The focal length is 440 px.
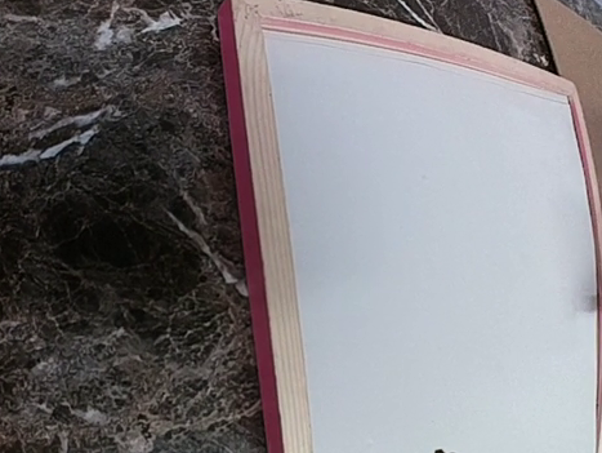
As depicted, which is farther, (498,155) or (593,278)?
(593,278)

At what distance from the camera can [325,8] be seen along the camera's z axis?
212 mm

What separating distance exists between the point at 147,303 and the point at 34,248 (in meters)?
0.052

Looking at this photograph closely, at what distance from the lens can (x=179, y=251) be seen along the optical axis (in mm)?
181

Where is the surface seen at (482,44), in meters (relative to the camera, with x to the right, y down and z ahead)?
(0.145, -0.142, 0.309)

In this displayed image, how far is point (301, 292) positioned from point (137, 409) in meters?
0.091

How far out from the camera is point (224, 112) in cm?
19.9

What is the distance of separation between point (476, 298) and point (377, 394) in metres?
0.094

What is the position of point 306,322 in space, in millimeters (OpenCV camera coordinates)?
(3, 45, 205)

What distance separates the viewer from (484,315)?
0.267 meters

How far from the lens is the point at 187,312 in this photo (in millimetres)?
179

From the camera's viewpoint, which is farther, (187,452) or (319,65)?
(319,65)

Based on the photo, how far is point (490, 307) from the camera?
0.890 feet

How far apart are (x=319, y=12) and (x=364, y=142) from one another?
0.239 feet

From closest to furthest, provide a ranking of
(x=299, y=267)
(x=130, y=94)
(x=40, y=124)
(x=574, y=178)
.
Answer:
(x=40, y=124) < (x=130, y=94) < (x=299, y=267) < (x=574, y=178)

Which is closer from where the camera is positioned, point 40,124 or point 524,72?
point 40,124

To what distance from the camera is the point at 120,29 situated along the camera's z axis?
17.9 cm

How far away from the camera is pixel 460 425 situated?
0.249 metres

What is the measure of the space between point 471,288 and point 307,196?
0.415ft

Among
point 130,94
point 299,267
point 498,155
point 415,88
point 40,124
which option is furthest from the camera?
point 498,155

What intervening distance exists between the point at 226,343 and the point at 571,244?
306 millimetres

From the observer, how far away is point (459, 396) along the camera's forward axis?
25.0 centimetres

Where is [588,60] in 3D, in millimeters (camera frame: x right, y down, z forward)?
(333, -191, 413)
